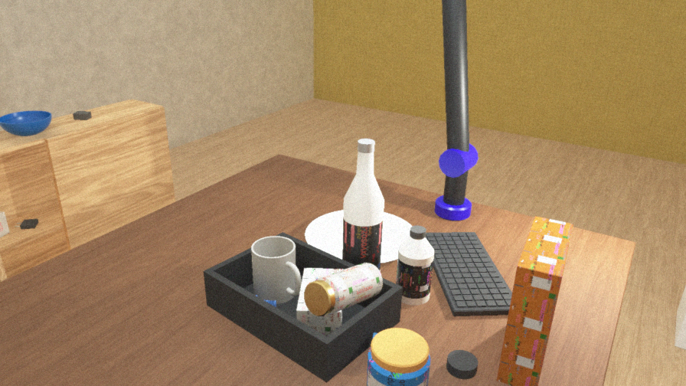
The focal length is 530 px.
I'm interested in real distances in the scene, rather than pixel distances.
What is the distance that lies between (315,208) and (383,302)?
0.529 metres

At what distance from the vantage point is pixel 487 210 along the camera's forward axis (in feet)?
4.573

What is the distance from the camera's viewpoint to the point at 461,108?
4.091ft

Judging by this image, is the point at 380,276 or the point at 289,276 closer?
the point at 380,276

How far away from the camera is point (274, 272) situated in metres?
0.973

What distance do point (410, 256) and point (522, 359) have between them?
10.34 inches

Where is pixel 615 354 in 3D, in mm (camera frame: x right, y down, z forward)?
(999, 593, 1954)

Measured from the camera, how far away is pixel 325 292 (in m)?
0.822

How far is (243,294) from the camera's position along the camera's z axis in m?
0.906

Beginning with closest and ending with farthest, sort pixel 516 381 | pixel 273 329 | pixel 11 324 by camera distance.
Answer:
pixel 516 381 < pixel 273 329 < pixel 11 324

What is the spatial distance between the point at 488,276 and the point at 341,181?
59.3 centimetres

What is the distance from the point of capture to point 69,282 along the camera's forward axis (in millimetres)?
1059

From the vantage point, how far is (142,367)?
848mm

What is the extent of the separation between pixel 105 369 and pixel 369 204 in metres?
0.510

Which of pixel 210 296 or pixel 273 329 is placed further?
pixel 210 296

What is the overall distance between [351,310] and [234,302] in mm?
214

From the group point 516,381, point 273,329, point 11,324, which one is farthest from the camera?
point 11,324

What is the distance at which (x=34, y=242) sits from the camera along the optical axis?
5.629 ft

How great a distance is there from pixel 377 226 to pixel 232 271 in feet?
0.944

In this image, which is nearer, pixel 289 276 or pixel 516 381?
pixel 516 381

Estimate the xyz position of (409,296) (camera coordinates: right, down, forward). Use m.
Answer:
(0.126, 0.196, 1.006)

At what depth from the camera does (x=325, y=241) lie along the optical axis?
1.214 meters

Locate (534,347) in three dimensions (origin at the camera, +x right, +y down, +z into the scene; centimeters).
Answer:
(28.2, 22.7, 78.5)
